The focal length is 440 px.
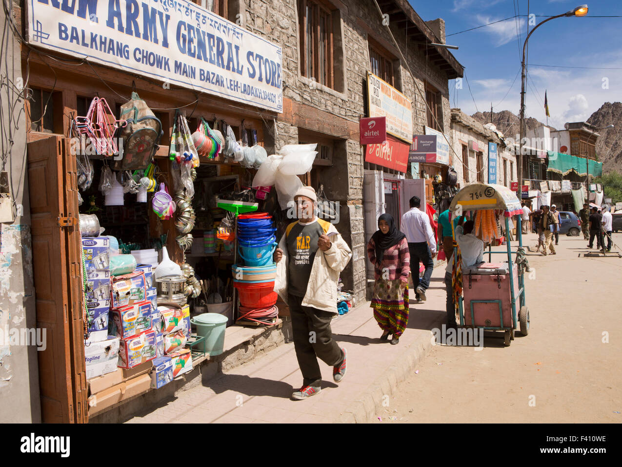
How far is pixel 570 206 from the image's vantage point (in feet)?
146

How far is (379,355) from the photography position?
18.4 ft

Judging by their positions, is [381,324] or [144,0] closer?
[144,0]

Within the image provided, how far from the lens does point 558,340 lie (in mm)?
6443

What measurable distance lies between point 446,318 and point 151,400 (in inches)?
196

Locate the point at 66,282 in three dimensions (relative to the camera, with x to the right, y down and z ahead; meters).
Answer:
(-1.78, 0.35, 3.24)

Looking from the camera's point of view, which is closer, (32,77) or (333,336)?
(32,77)

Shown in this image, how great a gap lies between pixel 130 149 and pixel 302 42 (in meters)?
4.71

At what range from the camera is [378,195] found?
9.36 metres

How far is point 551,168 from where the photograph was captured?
39114mm

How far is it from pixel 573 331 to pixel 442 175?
31.1 feet

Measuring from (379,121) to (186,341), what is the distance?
19.1 feet

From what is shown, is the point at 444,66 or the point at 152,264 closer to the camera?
the point at 152,264

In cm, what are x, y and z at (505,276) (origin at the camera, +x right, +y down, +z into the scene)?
(271, 60, 617)

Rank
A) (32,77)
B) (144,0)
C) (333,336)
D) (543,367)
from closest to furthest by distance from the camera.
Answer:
(32,77) → (144,0) → (543,367) → (333,336)

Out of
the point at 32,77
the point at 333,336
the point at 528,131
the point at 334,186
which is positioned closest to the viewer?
the point at 32,77

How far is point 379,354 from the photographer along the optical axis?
222 inches

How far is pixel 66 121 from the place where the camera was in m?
3.84

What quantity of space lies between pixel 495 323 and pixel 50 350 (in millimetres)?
5425

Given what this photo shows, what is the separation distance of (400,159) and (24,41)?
9125mm

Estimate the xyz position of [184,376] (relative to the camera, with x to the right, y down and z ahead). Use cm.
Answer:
(-129, 146, 453)

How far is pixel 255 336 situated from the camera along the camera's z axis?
562 cm
